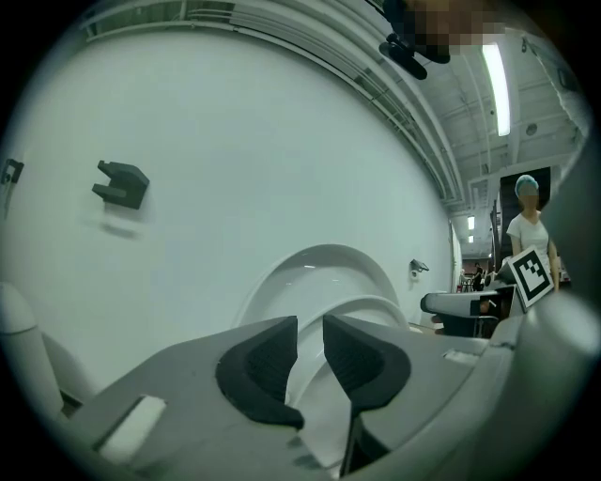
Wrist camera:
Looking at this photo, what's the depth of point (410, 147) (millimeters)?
1413 mm
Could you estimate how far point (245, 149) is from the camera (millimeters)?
448 mm
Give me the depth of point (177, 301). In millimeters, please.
305 mm
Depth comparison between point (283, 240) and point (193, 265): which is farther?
Point (283, 240)
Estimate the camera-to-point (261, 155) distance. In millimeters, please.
476 mm
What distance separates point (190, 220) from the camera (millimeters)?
351 mm
